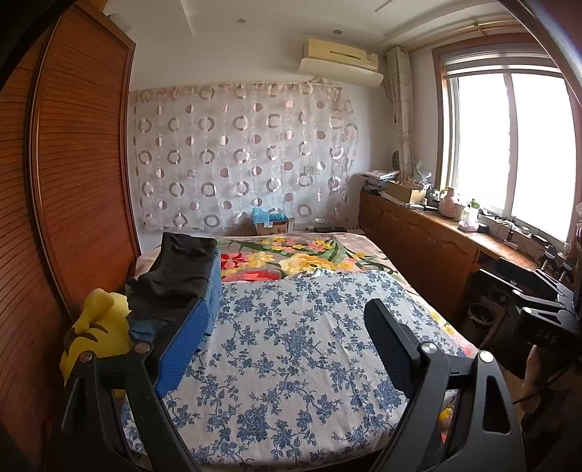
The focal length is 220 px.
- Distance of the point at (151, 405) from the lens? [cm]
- 4.5 centimeters from the camera.
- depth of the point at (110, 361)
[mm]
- Approximately 60 millimeters.
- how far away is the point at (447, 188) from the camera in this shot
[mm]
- Looks like 1473 millimeters.
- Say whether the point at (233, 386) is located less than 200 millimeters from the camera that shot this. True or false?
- False
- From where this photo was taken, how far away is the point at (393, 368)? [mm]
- 75 millimeters.
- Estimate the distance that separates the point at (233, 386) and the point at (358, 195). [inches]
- 92.4 inches or so.
